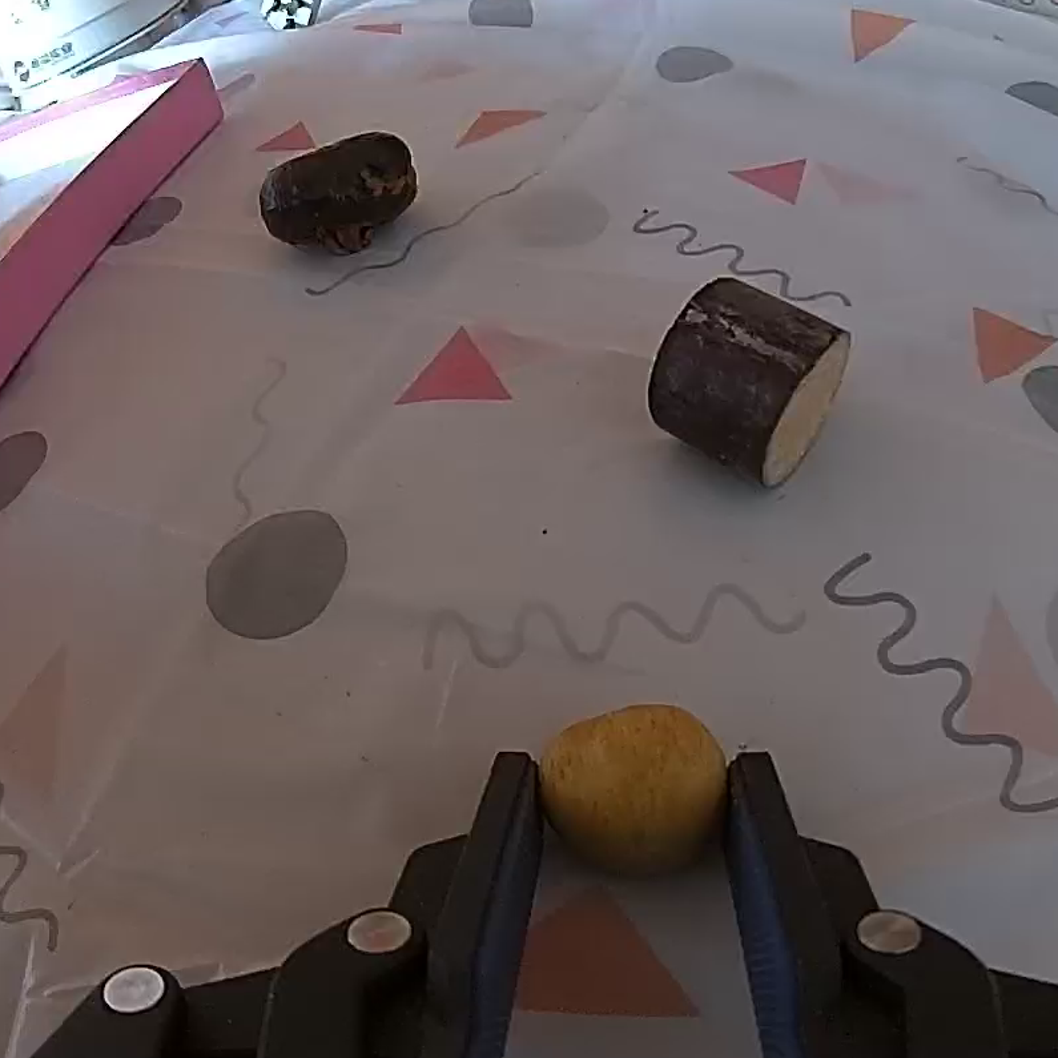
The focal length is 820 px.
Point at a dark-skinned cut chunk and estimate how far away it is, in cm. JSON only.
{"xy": [748, 381], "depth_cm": 14.3}
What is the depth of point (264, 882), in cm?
11.8
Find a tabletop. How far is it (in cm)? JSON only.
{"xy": [914, 96], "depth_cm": 26.2}
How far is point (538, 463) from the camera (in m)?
0.170
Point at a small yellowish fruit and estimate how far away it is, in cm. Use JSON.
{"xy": [634, 788], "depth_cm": 10.7}
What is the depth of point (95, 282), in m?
0.221
